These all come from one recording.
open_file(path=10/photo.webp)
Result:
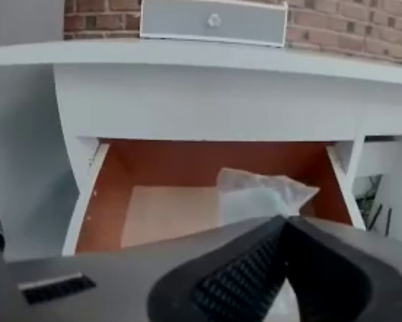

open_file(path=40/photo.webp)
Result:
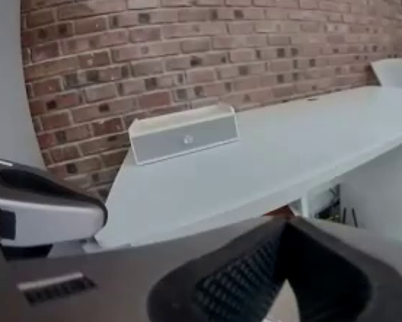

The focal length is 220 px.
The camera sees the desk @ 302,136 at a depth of 19.2 inches.
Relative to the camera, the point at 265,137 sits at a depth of 21.1 inches.
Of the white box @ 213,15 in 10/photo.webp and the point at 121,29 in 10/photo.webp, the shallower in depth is the white box @ 213,15 in 10/photo.webp.
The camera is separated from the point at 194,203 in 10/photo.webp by 13.4 inches.
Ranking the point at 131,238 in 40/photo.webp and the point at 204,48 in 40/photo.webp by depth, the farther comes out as the point at 204,48 in 40/photo.webp.
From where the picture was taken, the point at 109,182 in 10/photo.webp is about 11.4 inches away.
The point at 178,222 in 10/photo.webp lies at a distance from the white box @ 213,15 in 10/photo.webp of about 12.4 inches.
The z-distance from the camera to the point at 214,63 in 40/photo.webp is 32.0 inches.
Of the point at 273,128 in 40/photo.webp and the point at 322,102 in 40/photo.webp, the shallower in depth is the point at 273,128 in 40/photo.webp.
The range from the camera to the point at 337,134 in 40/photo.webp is 17.3 inches.
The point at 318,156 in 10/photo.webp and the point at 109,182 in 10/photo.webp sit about 10.7 inches from each other.
